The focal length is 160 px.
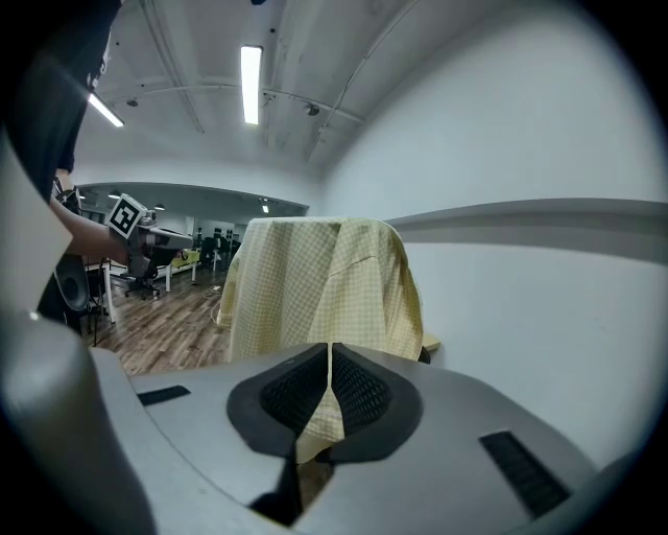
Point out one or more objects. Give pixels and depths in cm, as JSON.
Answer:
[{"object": "shirt", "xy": [312, 293], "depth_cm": 19.7}]

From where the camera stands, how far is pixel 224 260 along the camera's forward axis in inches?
191.36

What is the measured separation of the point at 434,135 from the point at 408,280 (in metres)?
1.180

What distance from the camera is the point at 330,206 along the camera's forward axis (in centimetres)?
258.3

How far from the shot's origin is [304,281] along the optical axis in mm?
200

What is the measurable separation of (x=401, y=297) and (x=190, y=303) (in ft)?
10.623

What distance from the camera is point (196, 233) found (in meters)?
4.460

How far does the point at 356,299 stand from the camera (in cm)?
18.5

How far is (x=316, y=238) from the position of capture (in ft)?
0.661

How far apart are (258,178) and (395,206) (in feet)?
9.809

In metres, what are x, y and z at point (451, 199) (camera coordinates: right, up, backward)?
(0.657, 0.375, -0.712)

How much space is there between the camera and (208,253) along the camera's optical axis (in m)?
4.359

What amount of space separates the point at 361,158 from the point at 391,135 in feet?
1.844

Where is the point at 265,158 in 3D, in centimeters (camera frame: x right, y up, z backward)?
(-142.3, 231.2, -282.1)

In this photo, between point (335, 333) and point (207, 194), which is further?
point (207, 194)

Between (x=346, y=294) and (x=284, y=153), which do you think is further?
(x=284, y=153)

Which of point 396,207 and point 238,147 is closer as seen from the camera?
point 396,207

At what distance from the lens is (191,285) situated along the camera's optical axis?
9.602ft
